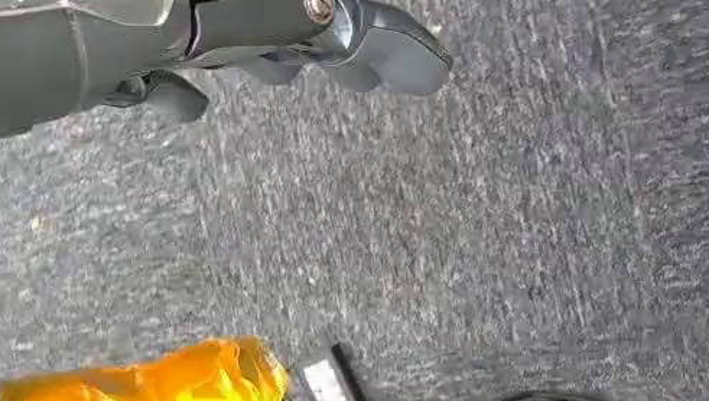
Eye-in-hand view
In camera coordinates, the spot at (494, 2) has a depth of 66.2 centimetres.
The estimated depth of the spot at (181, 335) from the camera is 78.5 centimetres.
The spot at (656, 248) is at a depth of 60.5 centimetres.
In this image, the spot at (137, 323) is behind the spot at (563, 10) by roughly 17.0 centimetres.
